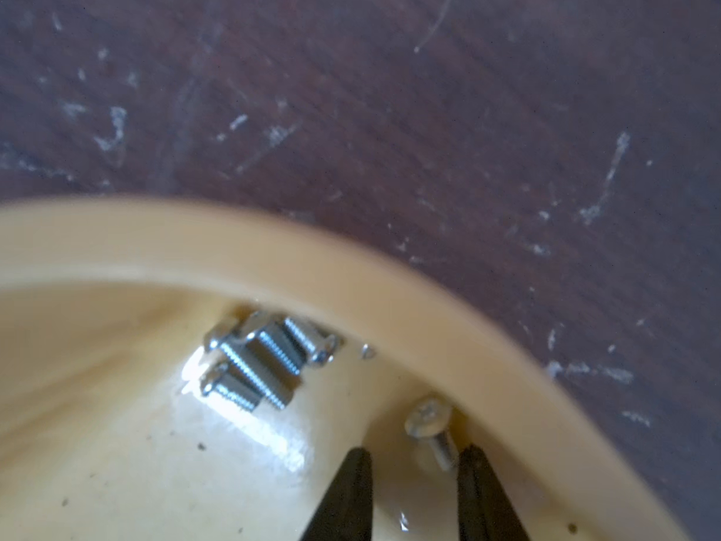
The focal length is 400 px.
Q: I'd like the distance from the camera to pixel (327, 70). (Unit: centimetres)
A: approx. 8.9 centimeters
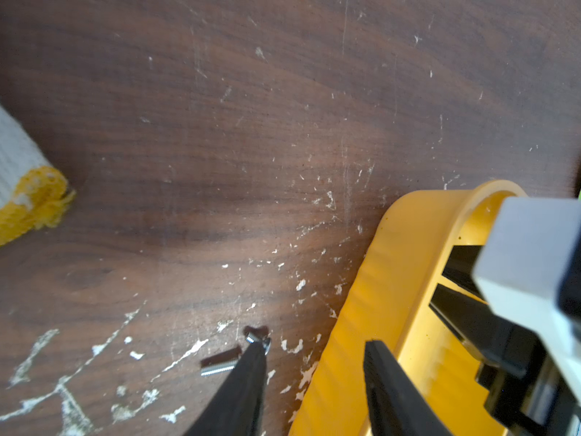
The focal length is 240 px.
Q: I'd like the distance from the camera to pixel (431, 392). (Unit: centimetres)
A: approx. 22.4 centimeters
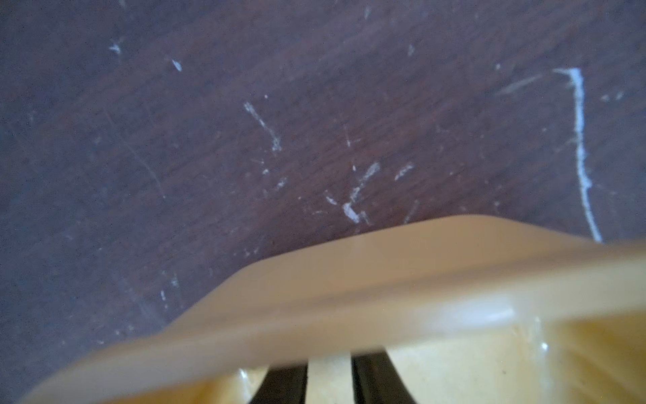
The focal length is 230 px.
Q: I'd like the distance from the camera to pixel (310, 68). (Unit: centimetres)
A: approx. 8.5 centimeters
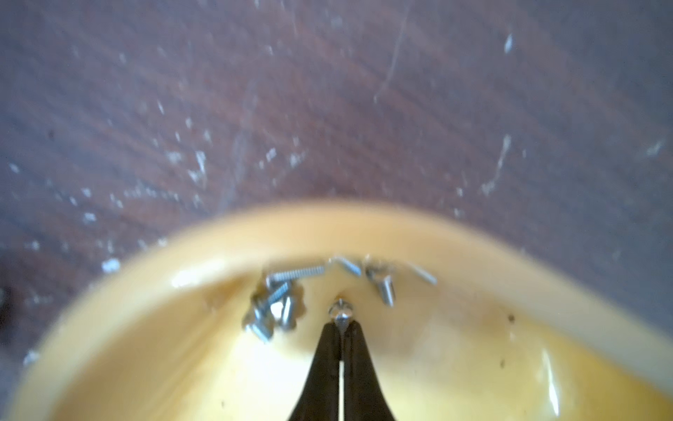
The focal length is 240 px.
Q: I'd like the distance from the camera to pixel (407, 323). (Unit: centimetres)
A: approx. 9.8 centimeters
